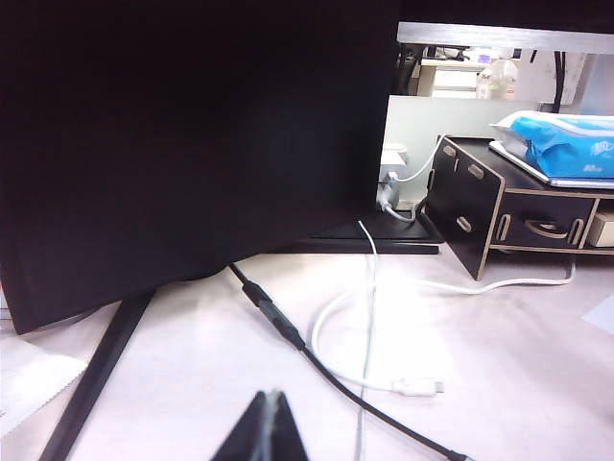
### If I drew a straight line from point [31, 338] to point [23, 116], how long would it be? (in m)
0.194 m

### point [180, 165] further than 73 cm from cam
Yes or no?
No

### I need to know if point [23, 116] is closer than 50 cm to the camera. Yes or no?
Yes

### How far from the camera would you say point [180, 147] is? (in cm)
32.8 cm

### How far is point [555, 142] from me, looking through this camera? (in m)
0.437 m

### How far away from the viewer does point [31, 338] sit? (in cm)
35.7 cm

